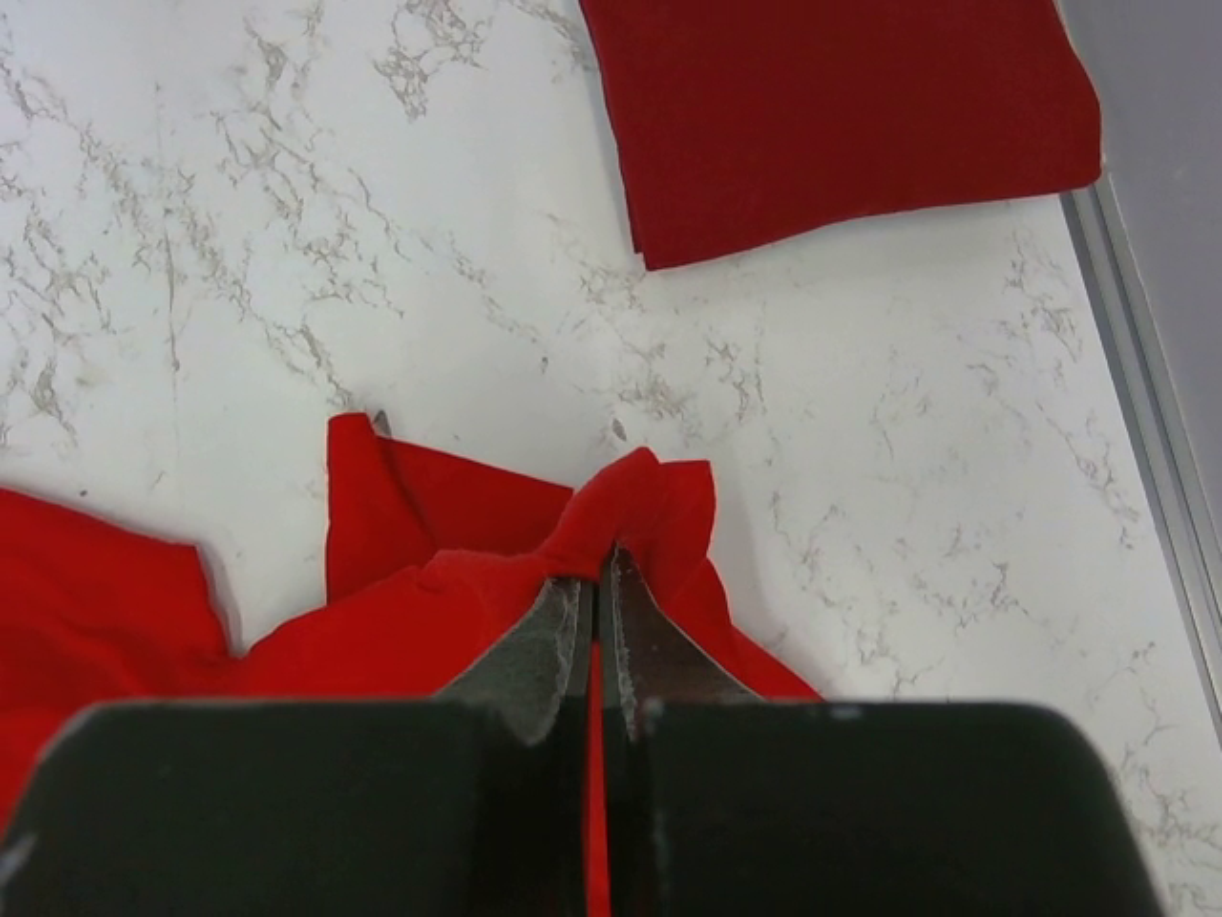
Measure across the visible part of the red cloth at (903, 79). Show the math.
Real size: about 23.9 cm
Edge pixels: (616, 135), (1070, 47)
Size in the image = sqrt((1070 - 616)^2 + (135 - 47)^2) = 462 px
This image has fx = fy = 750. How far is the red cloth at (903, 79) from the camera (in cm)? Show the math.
Depth = focal length * real size / size in the image = 750 * 23.9 / 462 = 38.8 cm
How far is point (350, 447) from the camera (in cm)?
39.1
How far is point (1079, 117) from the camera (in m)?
0.377
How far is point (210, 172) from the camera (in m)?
0.434
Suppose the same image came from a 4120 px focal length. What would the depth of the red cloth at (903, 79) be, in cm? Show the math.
Depth = focal length * real size / size in the image = 4120 * 23.9 / 462 = 213.1 cm
